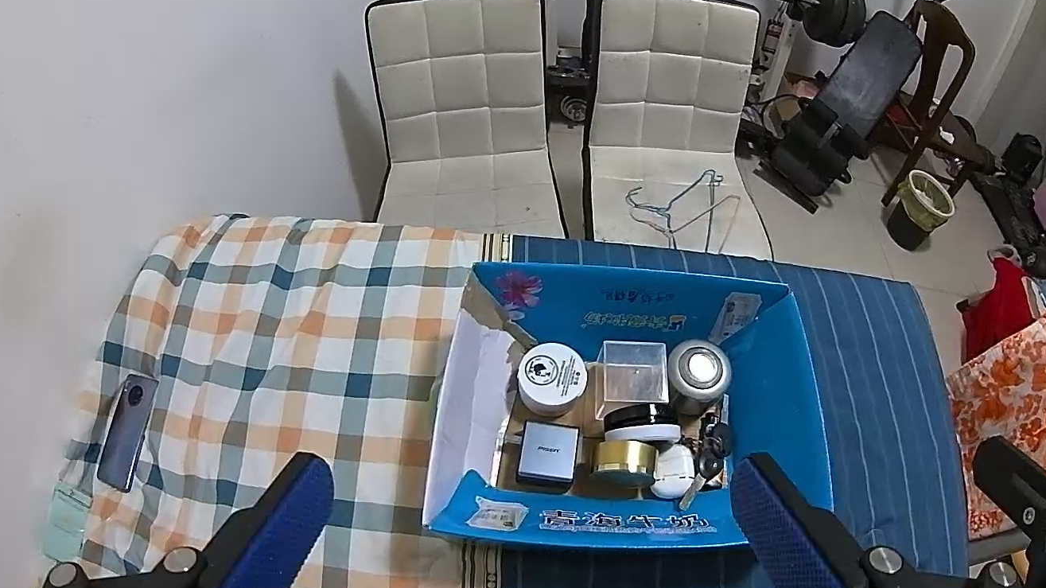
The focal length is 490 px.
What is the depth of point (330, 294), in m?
0.580
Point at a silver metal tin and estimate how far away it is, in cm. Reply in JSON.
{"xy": [699, 374], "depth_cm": 46.3}
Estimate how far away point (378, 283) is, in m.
0.592
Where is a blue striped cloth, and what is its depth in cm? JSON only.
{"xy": [868, 376], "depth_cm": 52.0}
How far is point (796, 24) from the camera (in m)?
1.548
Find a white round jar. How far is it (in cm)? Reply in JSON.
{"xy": [553, 381], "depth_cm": 48.0}
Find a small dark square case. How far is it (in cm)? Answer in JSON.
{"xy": [546, 452], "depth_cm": 44.8}
